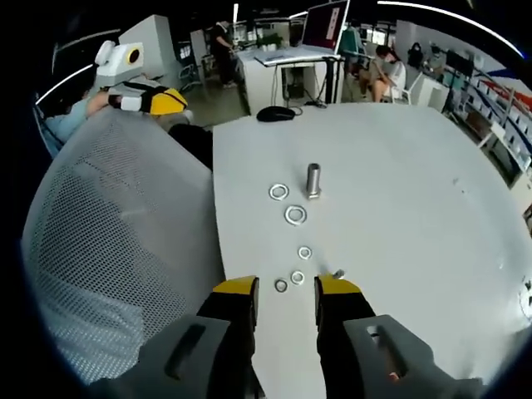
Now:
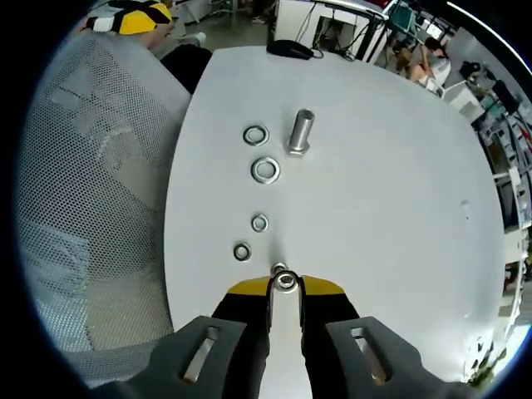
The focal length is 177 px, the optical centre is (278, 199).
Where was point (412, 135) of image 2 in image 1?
[393, 150]
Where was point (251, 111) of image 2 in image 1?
[267, 174]
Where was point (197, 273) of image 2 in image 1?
[264, 306]
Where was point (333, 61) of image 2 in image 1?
[313, 114]
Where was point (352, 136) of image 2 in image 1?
[348, 170]
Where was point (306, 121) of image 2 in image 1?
[315, 171]
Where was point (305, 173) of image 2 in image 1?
[324, 208]
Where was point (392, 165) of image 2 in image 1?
[385, 179]
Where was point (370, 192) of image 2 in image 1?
[375, 206]
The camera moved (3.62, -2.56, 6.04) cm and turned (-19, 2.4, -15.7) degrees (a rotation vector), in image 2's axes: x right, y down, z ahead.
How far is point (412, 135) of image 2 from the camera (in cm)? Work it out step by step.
In image 1: (393, 150)
Lens distortion: too large to triangulate
Depth by eye ≈ 27.4 cm
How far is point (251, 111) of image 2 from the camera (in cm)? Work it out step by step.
In image 1: (267, 174)
Lens distortion: too large to triangulate
Depth by eye ≈ 24.6 cm
